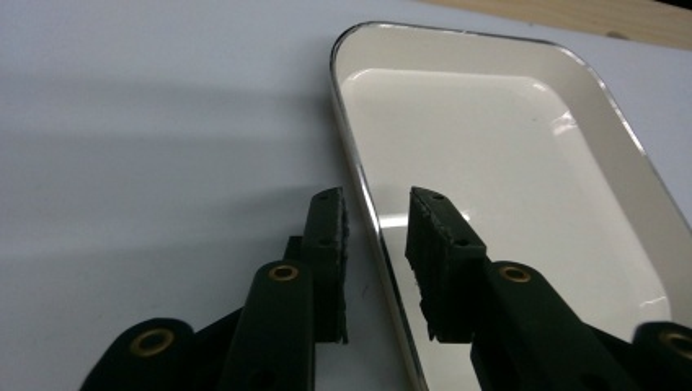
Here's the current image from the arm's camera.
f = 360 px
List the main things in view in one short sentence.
A black two-fingered gripper and a cream tray with a dark, shiny rim are on view over a pale surface, with a strip of wood at the top right.
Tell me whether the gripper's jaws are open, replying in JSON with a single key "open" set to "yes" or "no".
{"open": "yes"}
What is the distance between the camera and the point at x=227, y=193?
The distance from the camera to the point at x=227, y=193 comes out to 11.5 centimeters.
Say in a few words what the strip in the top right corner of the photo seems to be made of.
Light-coloured wood
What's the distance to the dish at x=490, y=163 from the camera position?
The dish at x=490, y=163 lies at roughly 16.1 centimeters from the camera.
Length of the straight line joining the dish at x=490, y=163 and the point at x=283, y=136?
Going straight from the dish at x=490, y=163 to the point at x=283, y=136 covers 9.4 centimeters.
